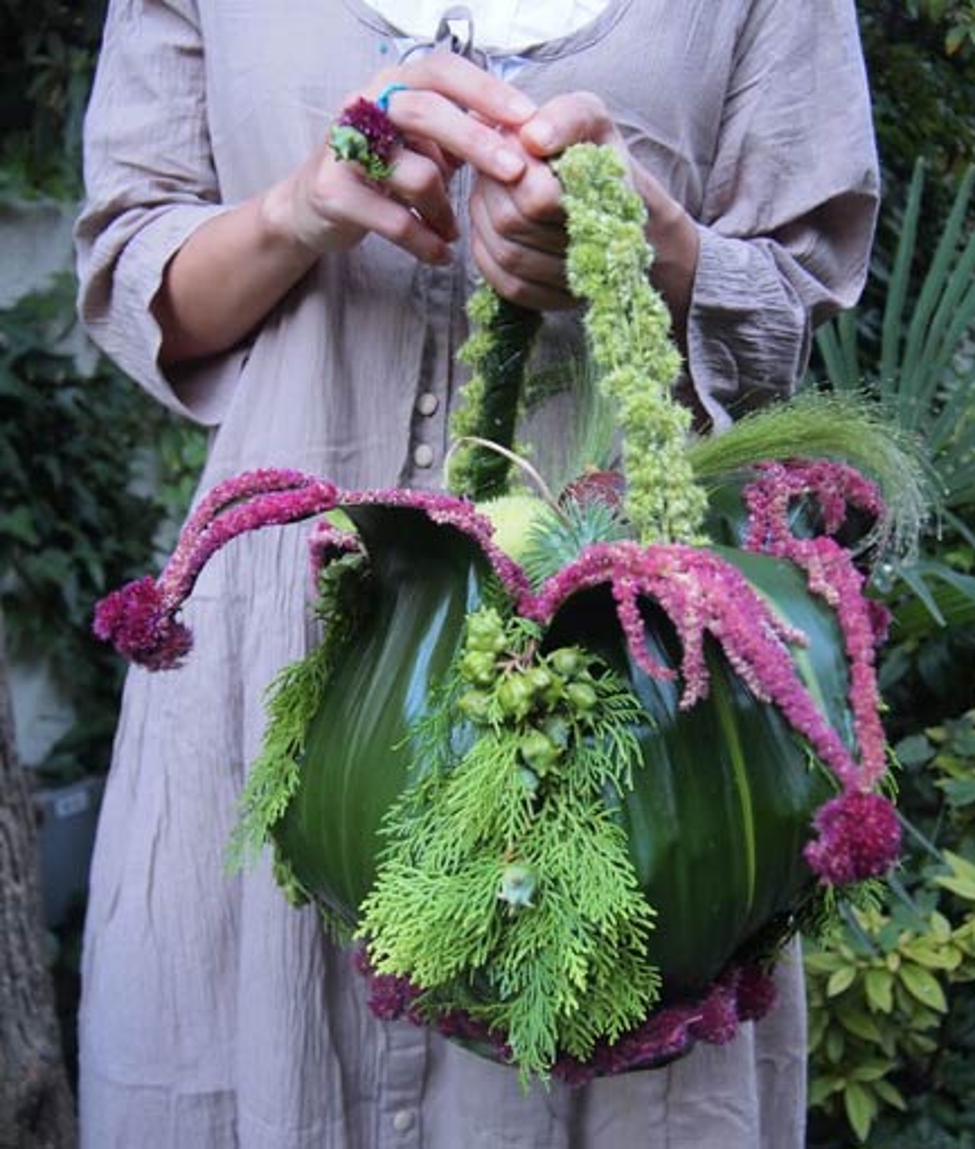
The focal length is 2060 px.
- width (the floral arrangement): 425 mm
